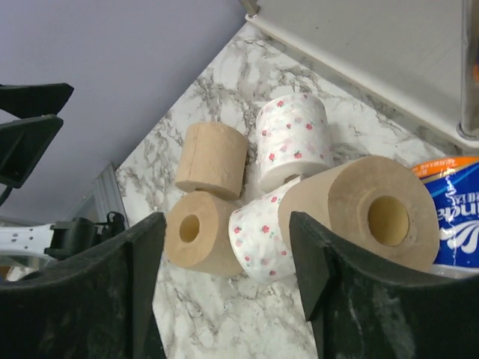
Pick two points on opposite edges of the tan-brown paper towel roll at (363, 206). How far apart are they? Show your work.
True span ≈ 13.7 cm
Edges: (287, 193), (436, 220)
Span in pixels = √((436 − 287)² + (220 − 193)²) = 151 px
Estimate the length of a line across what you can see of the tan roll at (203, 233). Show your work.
True span ≈ 11.4 cm
Edges: (203, 191), (203, 271)
Span in pixels = 271 − 191 = 80 px
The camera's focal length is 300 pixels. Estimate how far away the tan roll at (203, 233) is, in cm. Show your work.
Distance = focal length × true span ÷ span in pixels = 300 × 11.4 ÷ 80 = 42.8 cm
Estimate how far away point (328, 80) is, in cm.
50.9
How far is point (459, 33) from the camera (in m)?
0.342
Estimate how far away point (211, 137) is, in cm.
47.7
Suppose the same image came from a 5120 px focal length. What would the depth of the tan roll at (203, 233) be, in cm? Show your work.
Distance = focal length × true span ÷ span in pixels = 5120 × 11.4 ÷ 80 = 729.6 cm
